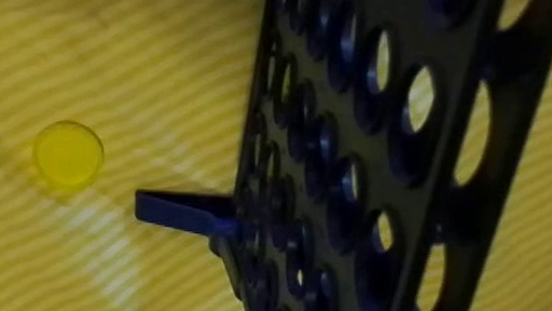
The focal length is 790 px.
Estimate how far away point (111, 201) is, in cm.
39.7
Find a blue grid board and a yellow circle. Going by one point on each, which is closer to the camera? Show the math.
Blue grid board: at (328, 251), depth ≈ 22.3 cm
Yellow circle: at (69, 153), depth ≈ 38.0 cm
Comparison: 22.3 < 38.0
Answer: blue grid board
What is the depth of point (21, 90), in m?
0.363
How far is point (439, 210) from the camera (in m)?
0.161
